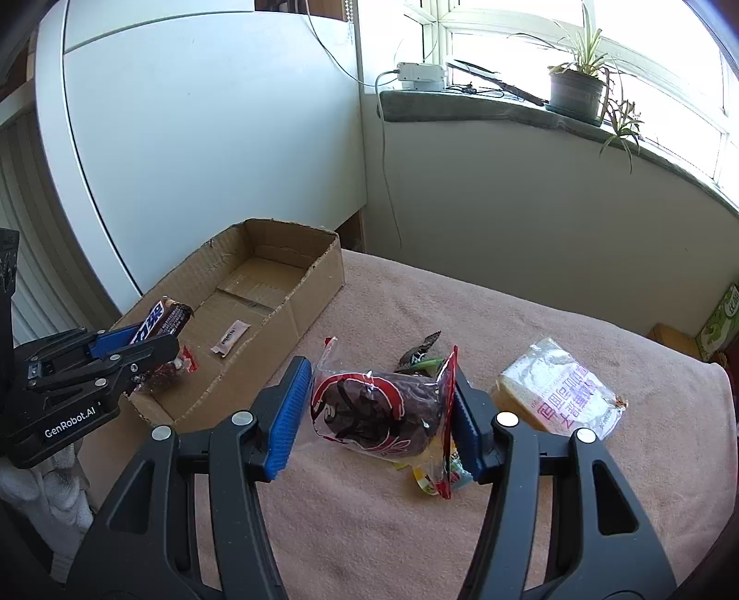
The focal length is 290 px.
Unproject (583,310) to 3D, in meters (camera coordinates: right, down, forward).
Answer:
(0.578, 0.050, 0.619)

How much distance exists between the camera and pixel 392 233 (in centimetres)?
78.7

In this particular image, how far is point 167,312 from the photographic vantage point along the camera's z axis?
152 millimetres

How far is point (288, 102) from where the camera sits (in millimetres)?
418

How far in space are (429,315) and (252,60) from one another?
467 mm

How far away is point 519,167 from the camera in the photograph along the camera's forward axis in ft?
1.713

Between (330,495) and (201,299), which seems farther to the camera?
(201,299)

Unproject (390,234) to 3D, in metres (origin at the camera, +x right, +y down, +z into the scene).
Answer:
(0.054, -0.162, 0.795)

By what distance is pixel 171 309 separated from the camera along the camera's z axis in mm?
154

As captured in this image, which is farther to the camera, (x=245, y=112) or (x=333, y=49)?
(x=333, y=49)

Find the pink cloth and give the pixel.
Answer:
(462, 314)

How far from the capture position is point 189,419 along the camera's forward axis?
150 millimetres

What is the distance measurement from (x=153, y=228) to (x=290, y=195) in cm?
28.5

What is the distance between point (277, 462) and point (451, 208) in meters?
0.681

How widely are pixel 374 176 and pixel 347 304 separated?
51.4cm

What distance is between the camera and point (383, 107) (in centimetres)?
58.0

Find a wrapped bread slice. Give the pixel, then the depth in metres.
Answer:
[559,397], 0.168 metres

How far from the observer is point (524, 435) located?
6.5cm

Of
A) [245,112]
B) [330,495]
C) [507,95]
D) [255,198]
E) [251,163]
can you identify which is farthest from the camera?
[507,95]
